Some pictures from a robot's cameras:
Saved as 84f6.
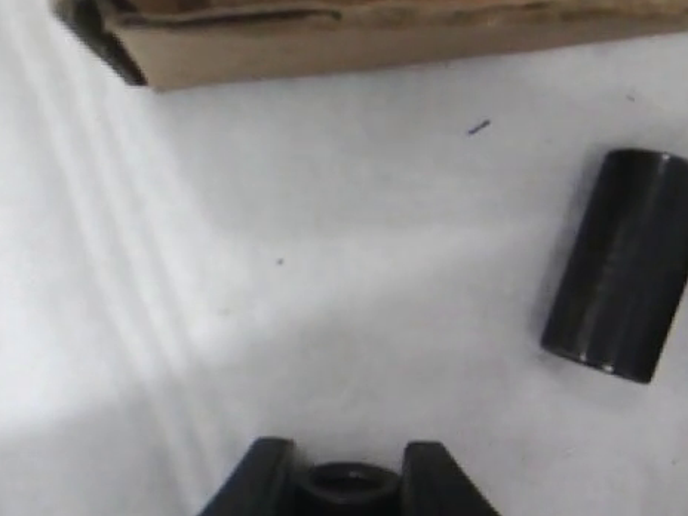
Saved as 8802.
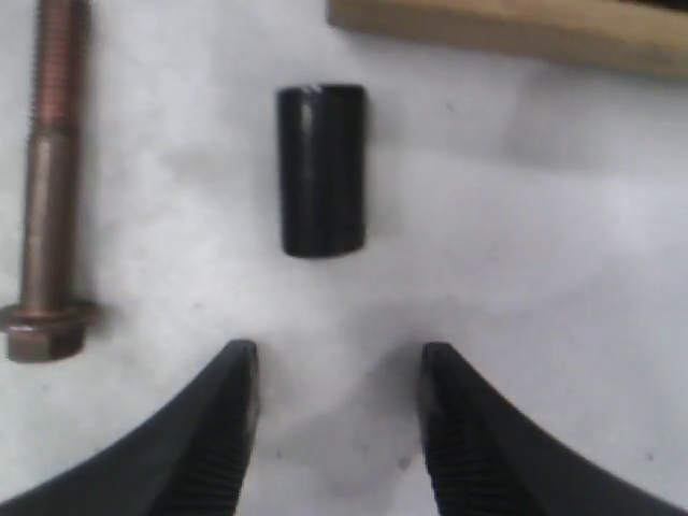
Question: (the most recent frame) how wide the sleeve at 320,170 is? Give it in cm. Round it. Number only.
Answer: 2

